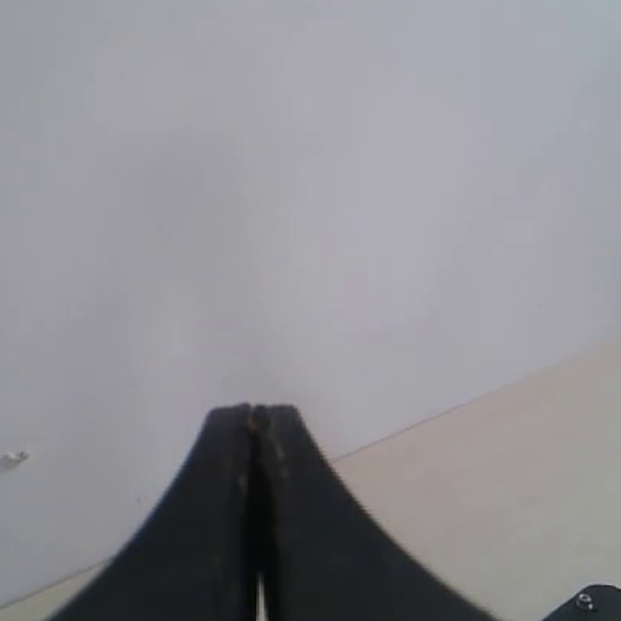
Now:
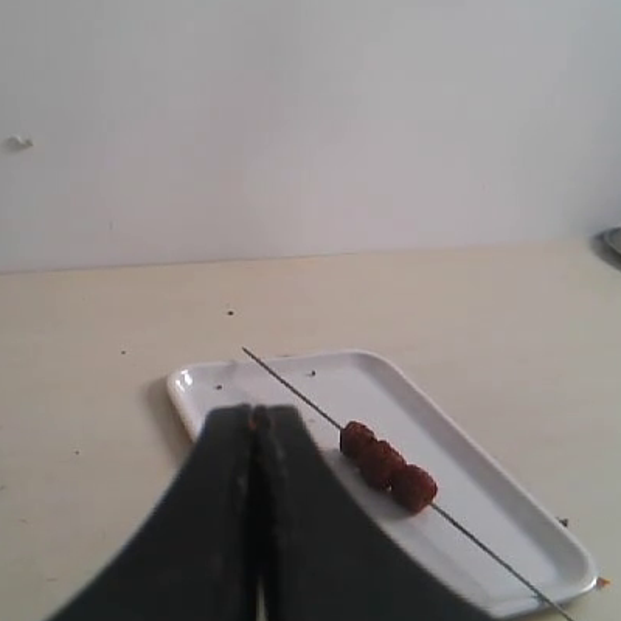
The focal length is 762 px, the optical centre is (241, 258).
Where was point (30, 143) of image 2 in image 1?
[24, 456]
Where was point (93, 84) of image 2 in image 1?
[79, 374]
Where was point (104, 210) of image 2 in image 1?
[124, 491]
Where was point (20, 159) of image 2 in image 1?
[17, 476]
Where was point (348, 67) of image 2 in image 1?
[355, 255]
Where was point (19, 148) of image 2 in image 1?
[13, 464]
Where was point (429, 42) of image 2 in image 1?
[437, 200]
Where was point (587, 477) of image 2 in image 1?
out of view
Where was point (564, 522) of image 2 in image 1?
out of view
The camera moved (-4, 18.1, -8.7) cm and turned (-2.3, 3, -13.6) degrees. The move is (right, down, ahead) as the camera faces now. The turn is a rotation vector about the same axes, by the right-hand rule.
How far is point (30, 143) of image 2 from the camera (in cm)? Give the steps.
Match in image 1: (24, 456)
Lens distortion: small
Corrected for the turn = (24, 456) rotated by (2.3, -3, 13.6) degrees = (-55, 366)
Disparity in y = 366 - 143 = 223 px
Pixels from centre = 366 - 258 = 108 px
Depth = (focal length * move down - pixels from centre * move ahead) / disparity = (762 * 18.1 - 108 * (-8.7)) / 223 = (13792.2 - (-939.6)) / 223 = 14731.8 / 223 = 66.1 cm
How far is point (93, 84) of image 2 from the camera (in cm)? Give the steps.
Match in image 1: (79, 374)
Lens distortion: small
Corrected for the turn = (79, 374) rotated by (2.3, -3, 13.6) degrees = (18, 298)
Disparity in y = 298 - 84 = 214 px
Pixels from centre = 298 - 258 = 40 px
Depth = (focal length * move down - pixels from centre * move ahead) / disparity = (762 * 18.1 - 40 * (-8.7)) / 214 = (13792.2 - (-348)) / 214 = 14140.2 / 214 = 66.1 cm
